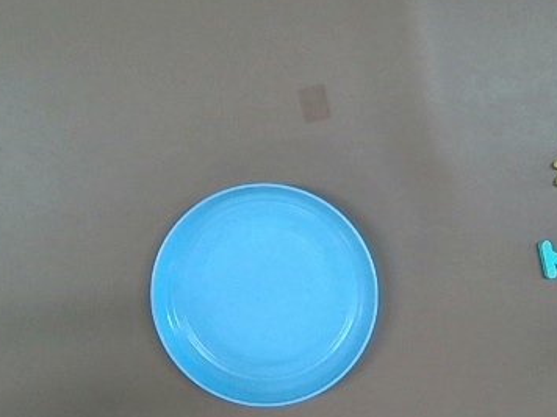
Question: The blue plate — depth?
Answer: around 54.8 cm

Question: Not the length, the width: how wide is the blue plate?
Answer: around 19.9 cm

